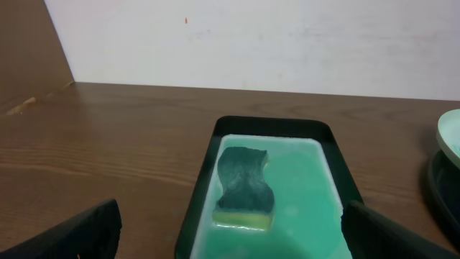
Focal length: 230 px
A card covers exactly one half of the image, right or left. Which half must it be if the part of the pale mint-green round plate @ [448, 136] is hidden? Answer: Right
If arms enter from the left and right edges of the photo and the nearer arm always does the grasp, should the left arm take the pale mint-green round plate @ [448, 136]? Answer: No
